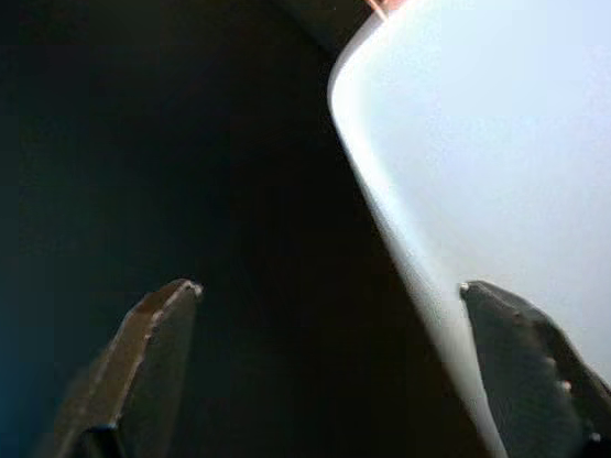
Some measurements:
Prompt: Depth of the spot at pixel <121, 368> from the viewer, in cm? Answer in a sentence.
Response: Its depth is about 7.2 centimetres.

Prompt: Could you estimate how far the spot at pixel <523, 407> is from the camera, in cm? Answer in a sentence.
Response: I'd say 8.0 centimetres.

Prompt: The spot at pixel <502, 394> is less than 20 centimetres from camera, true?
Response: Yes

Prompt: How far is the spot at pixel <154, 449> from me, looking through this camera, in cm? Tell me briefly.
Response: Roughly 7.7 centimetres from the viewpoint.

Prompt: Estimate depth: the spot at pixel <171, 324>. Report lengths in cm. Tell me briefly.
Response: Around 8.8 centimetres.

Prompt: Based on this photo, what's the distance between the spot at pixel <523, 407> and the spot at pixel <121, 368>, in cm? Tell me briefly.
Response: Roughly 7.1 centimetres in a straight line.

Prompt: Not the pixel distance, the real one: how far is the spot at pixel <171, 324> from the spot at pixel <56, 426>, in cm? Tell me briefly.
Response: 2.7 centimetres

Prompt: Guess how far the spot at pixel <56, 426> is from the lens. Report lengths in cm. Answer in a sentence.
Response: I'd say 6.4 centimetres.

